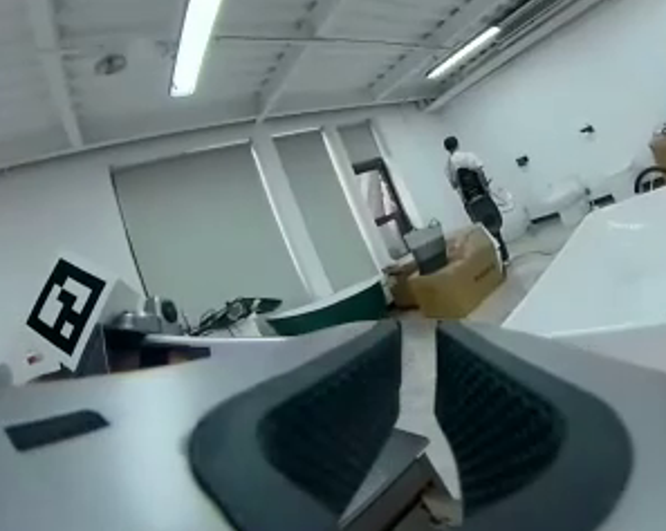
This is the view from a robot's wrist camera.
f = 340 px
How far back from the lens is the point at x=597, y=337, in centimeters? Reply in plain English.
The distance from the camera to the point at x=597, y=337 is 84.1 cm.
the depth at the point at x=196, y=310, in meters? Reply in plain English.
The point at x=196, y=310 is at a depth of 3.527 m.
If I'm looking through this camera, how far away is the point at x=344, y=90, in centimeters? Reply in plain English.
The distance between the lens and the point at x=344, y=90 is 420.9 cm.
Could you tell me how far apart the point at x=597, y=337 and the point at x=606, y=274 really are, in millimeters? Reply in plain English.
A string stretched from the point at x=597, y=337 to the point at x=606, y=274 would measure 1209 mm.
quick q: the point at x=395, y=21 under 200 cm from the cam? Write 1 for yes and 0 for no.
0
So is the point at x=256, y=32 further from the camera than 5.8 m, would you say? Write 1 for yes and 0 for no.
0
